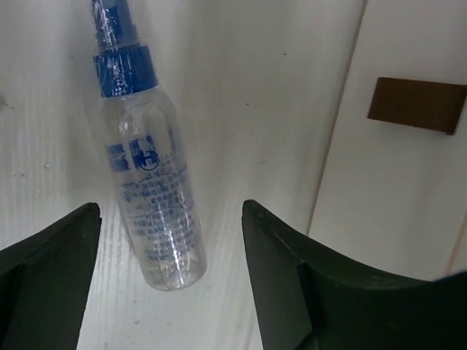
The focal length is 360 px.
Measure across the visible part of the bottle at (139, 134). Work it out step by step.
True size ≈ 3.4 cm
Endpoints: (105, 142), (177, 126)
Size in pixels = sqrt((177 - 105)^2 + (142 - 126)^2) = 74 px
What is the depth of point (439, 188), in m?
0.15
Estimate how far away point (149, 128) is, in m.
0.15
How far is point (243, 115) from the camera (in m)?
0.18
